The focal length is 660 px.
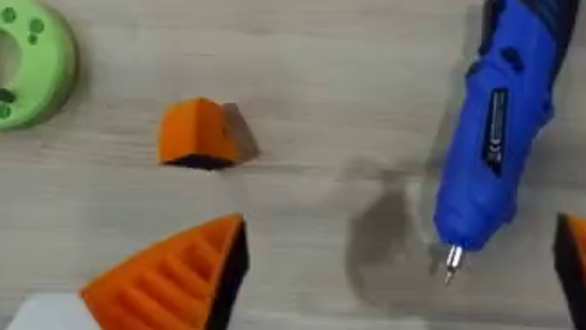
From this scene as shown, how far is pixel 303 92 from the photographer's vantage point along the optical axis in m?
0.437

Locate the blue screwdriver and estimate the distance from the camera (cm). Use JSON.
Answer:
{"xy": [505, 96], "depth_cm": 37.2}

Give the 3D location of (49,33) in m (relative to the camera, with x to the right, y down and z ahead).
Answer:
(-0.151, -0.082, 0.448)

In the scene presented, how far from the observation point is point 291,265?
0.435 meters

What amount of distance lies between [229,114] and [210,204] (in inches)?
2.39

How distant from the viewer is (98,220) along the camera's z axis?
1.508ft

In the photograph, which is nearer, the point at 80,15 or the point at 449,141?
the point at 449,141

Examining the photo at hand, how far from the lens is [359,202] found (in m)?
0.428

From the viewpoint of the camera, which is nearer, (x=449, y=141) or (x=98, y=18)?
(x=449, y=141)

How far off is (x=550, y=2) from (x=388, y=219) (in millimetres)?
166

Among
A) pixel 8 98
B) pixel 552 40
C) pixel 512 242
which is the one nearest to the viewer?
pixel 552 40

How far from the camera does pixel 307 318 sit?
0.431 m

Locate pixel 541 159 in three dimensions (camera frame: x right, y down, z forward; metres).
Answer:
(0.160, -0.004, 0.407)

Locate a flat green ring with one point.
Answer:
(0, 58)

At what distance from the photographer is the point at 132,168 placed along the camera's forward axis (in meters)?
0.456

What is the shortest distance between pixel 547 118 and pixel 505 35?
0.183 ft

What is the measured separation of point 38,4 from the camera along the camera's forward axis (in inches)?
17.93

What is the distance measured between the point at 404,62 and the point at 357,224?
11.0 cm

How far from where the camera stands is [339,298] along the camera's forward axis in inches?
16.85
